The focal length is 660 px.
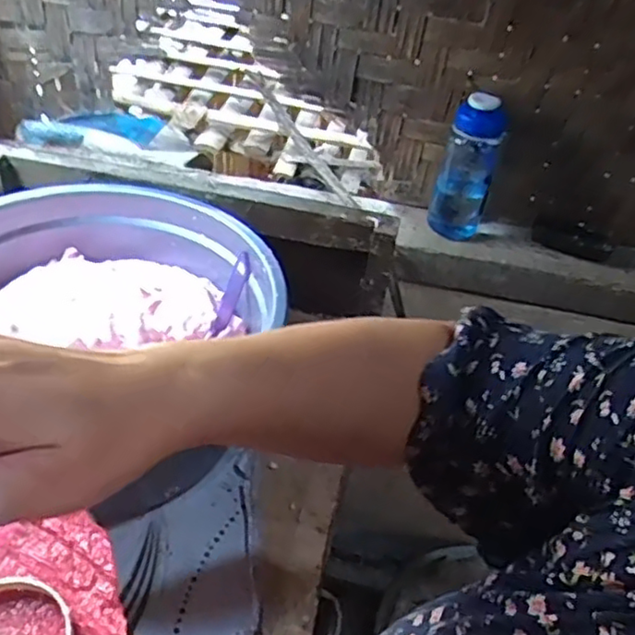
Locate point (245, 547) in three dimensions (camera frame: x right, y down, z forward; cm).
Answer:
(-7.4, 23.7, 68.4)

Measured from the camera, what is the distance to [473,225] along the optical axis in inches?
37.18

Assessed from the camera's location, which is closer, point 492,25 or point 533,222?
point 492,25

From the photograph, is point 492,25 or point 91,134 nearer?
point 492,25

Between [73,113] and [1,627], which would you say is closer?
[1,627]

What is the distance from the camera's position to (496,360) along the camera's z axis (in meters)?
0.337

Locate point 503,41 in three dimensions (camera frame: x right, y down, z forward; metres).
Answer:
(0.218, -0.324, 0.779)

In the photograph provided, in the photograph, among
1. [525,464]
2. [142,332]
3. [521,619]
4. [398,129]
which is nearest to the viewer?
[521,619]

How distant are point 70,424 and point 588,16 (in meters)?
0.772

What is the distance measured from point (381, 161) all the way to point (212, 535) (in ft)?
1.900

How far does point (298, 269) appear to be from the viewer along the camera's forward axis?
0.870m

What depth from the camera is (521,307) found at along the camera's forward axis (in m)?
0.944

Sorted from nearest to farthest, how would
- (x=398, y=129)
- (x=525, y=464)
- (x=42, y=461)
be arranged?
(x=42, y=461)
(x=525, y=464)
(x=398, y=129)

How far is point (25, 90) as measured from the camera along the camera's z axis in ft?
3.290

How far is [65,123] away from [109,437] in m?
0.922

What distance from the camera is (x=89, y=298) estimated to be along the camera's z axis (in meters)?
0.782

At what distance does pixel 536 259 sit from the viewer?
91.5 cm

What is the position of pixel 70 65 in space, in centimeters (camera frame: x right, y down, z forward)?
(-36.1, -36.8, 97.1)

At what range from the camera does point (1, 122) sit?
103.6 centimetres

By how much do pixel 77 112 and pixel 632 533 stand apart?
0.992 m

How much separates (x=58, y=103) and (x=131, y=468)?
0.925 meters

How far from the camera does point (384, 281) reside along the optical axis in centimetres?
83.9

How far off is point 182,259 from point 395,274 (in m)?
0.295
